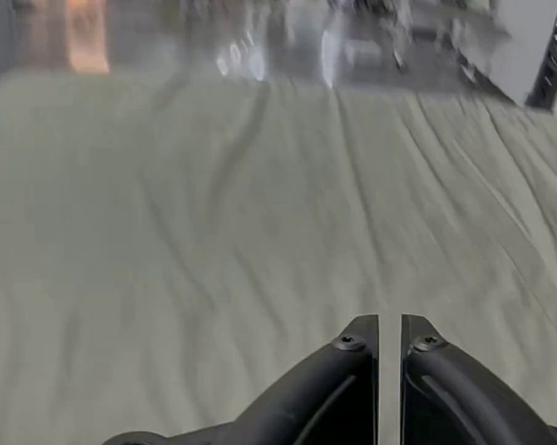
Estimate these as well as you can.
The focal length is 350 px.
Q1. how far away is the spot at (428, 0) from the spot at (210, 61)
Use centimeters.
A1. about 209.7 cm

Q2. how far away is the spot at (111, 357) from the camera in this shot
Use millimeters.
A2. about 318 mm

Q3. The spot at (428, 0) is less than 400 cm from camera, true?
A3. yes

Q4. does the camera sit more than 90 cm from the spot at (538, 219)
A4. no

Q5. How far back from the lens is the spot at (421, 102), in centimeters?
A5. about 89.6 cm

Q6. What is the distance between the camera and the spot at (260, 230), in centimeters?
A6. about 46.6 cm

